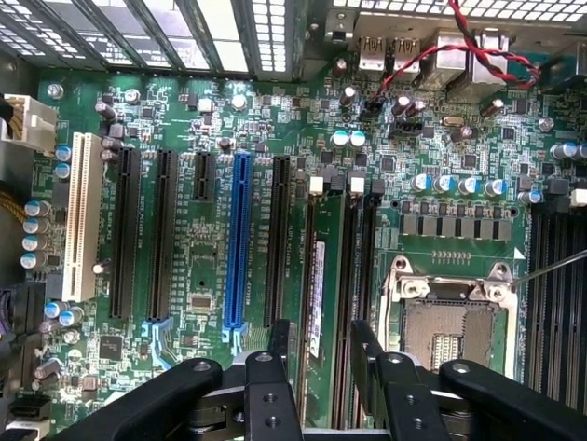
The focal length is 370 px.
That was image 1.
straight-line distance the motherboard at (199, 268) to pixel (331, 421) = 10.9 centimetres.
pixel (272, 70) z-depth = 18.8 centimetres.
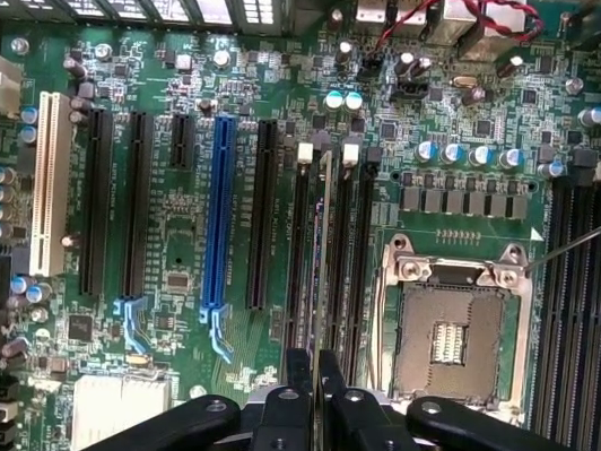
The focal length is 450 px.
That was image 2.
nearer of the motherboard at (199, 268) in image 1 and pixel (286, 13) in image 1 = Pixel (286, 13) in image 1.
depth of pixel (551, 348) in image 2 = 21.8 centimetres.
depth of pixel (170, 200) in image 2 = 21.6 centimetres.
